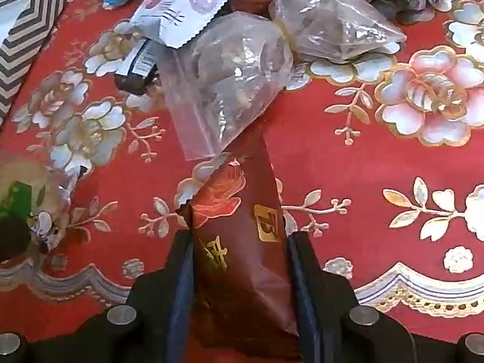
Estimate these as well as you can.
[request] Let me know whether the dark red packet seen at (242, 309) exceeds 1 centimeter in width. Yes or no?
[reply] Yes
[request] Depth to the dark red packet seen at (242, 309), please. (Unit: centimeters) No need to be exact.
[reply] ~10 centimeters
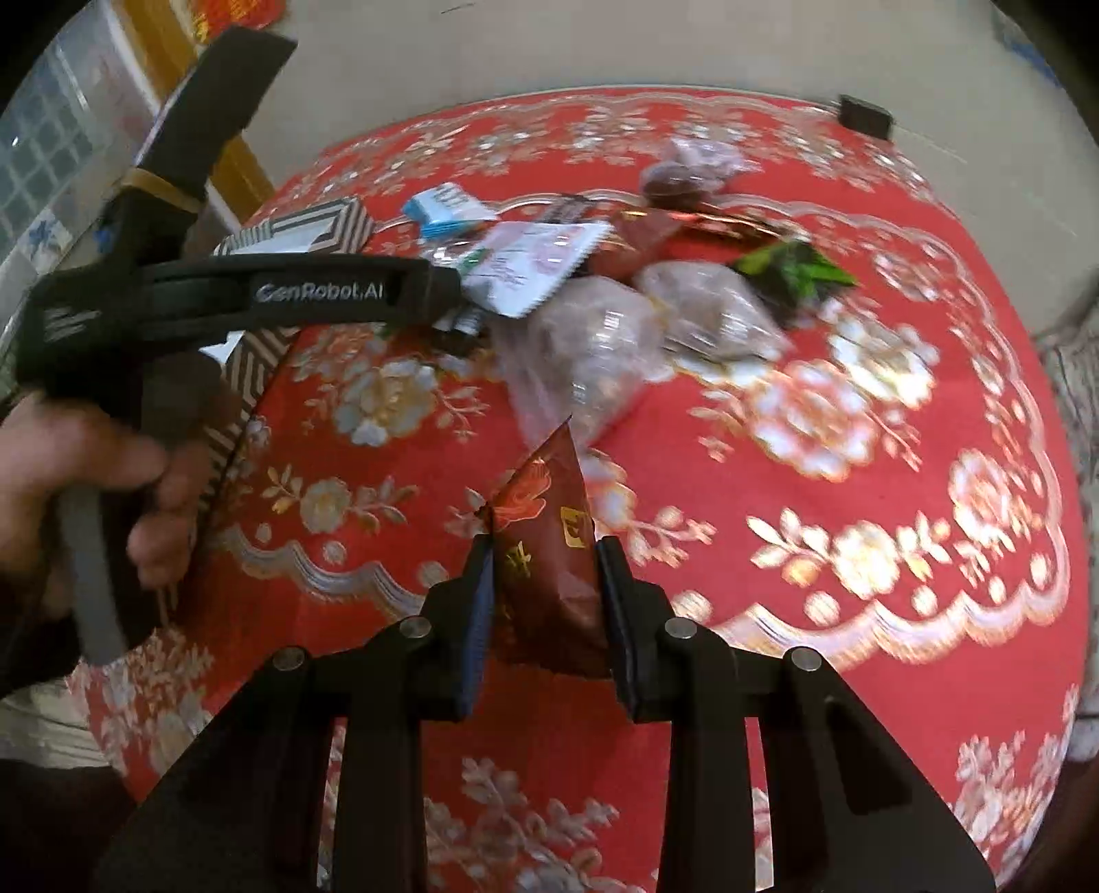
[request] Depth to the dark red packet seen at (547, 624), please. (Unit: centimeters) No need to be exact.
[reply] ~10 centimeters
